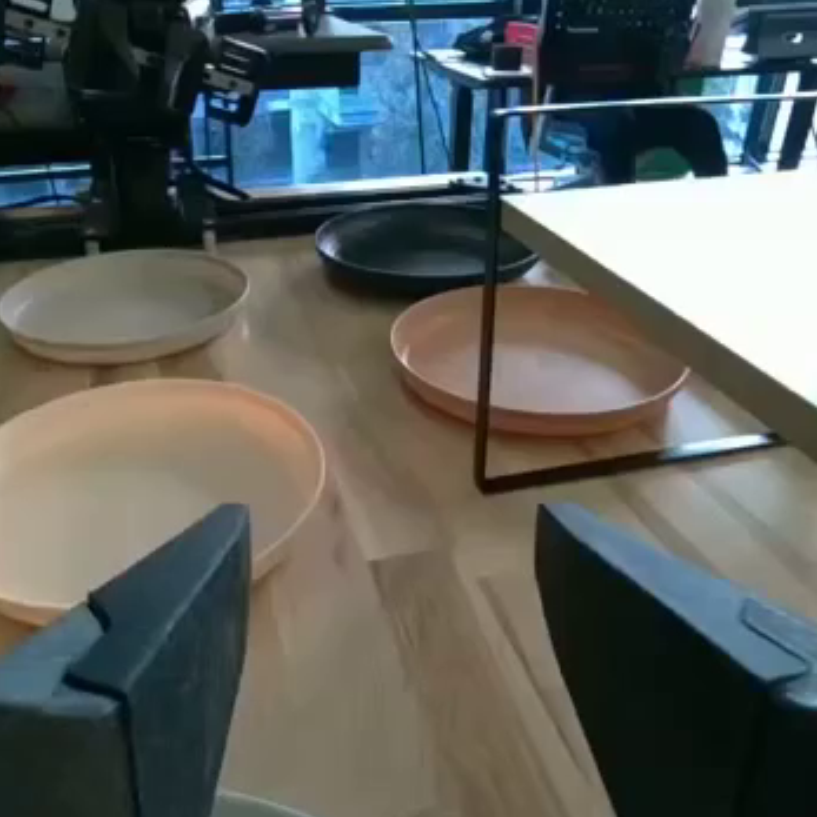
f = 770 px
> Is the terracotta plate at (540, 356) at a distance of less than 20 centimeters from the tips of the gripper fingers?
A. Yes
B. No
B. No
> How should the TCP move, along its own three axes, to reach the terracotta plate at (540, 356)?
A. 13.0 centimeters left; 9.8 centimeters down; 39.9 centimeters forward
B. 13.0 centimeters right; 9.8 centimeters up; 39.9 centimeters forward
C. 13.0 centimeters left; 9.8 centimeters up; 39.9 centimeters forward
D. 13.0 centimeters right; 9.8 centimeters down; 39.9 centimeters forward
D. 13.0 centimeters right; 9.8 centimeters down; 39.9 centimeters forward
